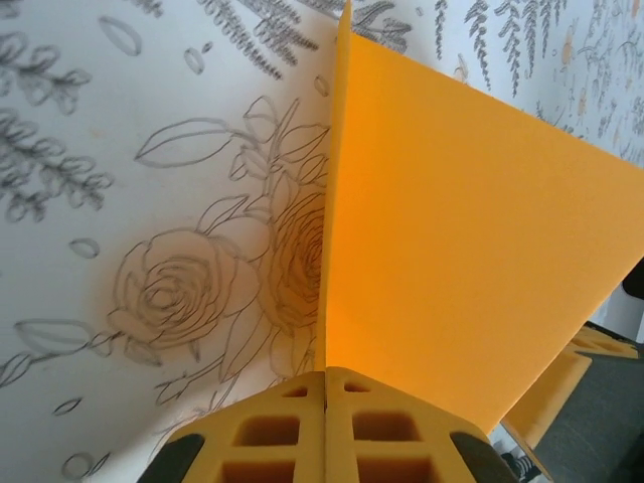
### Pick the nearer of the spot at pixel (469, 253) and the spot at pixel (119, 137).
the spot at pixel (119, 137)

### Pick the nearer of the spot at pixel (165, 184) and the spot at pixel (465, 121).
the spot at pixel (165, 184)

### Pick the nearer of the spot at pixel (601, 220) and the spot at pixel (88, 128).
the spot at pixel (88, 128)

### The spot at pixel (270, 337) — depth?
4.2 in

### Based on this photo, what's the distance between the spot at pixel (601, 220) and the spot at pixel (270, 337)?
3.5 in

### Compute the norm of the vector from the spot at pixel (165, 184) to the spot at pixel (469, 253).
3.0 in

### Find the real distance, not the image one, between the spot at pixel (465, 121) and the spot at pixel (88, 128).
3.3 in

